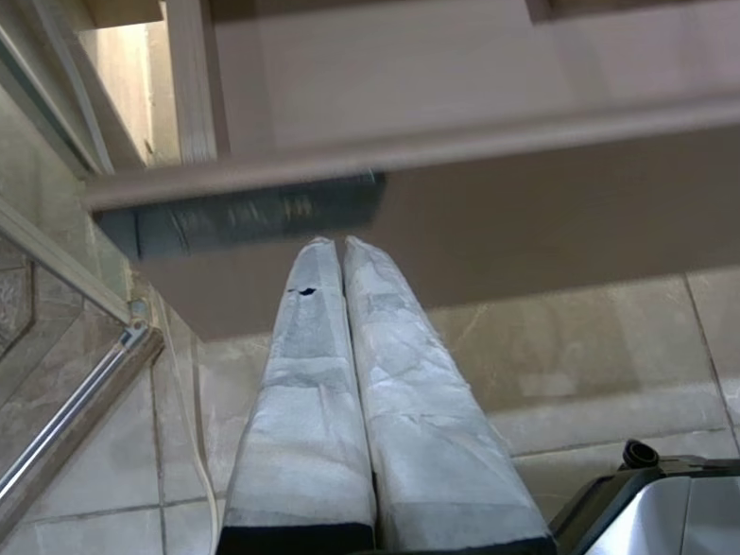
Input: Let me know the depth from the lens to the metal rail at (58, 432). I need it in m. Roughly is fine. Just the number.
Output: 0.53
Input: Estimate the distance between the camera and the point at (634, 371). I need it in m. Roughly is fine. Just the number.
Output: 0.67
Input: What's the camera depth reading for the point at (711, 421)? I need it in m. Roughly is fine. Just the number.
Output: 0.67
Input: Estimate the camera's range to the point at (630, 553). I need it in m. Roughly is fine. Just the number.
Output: 0.37
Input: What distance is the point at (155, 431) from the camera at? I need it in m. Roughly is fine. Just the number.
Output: 0.58
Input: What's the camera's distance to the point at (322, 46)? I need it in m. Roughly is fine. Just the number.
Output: 0.44
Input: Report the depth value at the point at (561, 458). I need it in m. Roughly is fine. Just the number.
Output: 0.64
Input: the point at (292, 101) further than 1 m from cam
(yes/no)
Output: no
